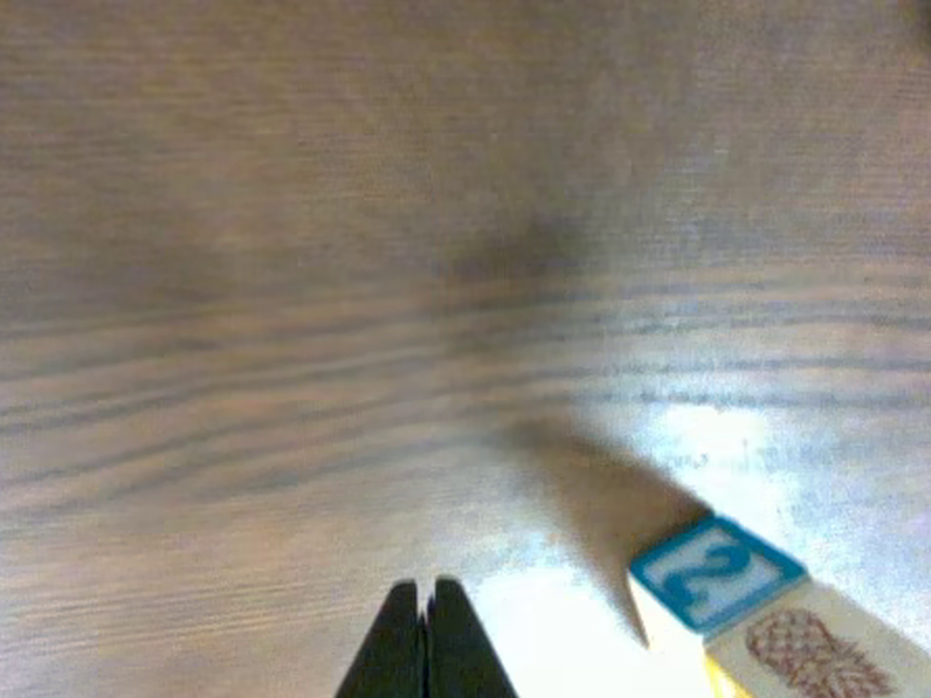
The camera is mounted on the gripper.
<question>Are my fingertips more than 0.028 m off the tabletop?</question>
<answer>Yes.</answer>
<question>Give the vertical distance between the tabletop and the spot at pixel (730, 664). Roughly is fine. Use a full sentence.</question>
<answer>Relative to the tabletop, the height of the spot at pixel (730, 664) is 0.04 m.</answer>
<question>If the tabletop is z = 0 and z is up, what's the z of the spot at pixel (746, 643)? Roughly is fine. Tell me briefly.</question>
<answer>The spot at pixel (746, 643) is 0.03 m above the tabletop.</answer>
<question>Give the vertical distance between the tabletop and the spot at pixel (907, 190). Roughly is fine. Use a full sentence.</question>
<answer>Measured up from the tabletop, the spot at pixel (907, 190) is at 0.00 m.</answer>
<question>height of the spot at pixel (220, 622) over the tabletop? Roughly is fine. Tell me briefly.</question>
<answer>The spot at pixel (220, 622) is 0.00 m above the tabletop.</answer>
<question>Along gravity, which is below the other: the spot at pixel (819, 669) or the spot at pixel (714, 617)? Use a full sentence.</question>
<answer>Of the spot at pixel (819, 669) and the spot at pixel (714, 617), the spot at pixel (714, 617) is lower.</answer>
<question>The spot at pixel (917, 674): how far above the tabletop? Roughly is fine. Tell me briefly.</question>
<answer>The spot at pixel (917, 674) is 0.06 m above the tabletop.</answer>
